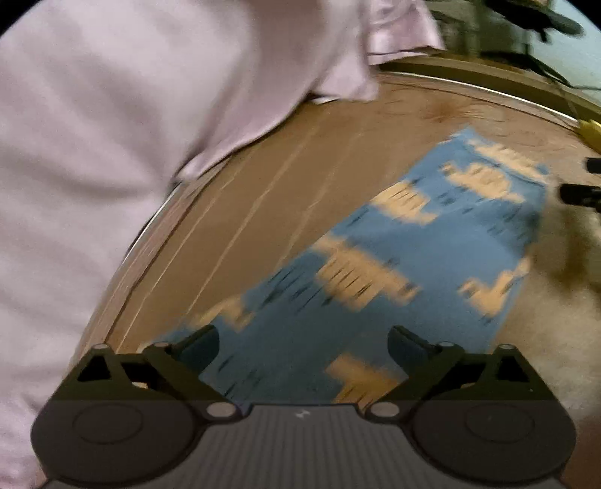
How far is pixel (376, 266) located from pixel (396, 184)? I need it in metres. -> 0.102 m
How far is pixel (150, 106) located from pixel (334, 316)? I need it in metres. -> 0.315 m
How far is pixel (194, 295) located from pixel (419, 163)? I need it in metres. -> 0.287 m
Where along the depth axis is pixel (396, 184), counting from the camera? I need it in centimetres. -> 27.4 cm
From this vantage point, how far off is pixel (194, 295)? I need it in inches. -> 10.5 in
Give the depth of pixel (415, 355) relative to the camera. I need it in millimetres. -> 105 mm
